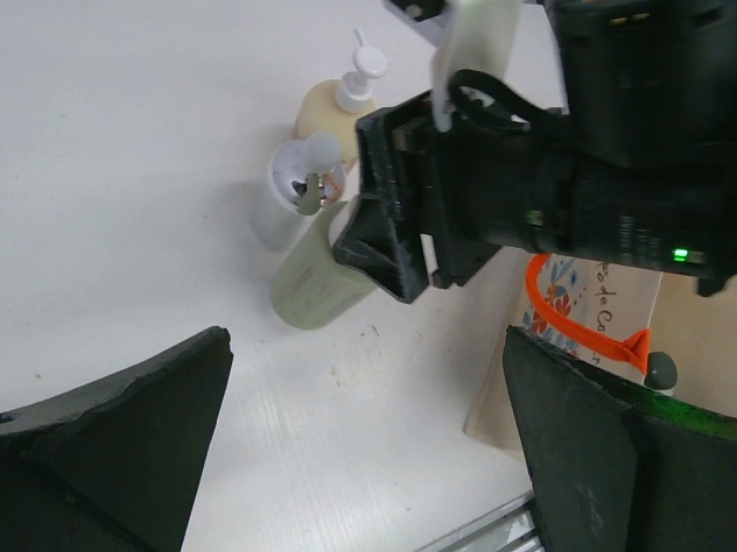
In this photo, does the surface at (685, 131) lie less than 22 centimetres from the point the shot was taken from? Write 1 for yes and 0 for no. 1
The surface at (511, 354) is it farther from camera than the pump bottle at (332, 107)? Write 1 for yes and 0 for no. 0
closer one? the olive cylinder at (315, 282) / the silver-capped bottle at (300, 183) the olive cylinder
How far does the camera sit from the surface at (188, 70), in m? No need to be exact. 0.52 metres
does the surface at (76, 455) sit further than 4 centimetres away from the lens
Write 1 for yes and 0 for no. 1
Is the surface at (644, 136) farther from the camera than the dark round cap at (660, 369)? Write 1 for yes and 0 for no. 0
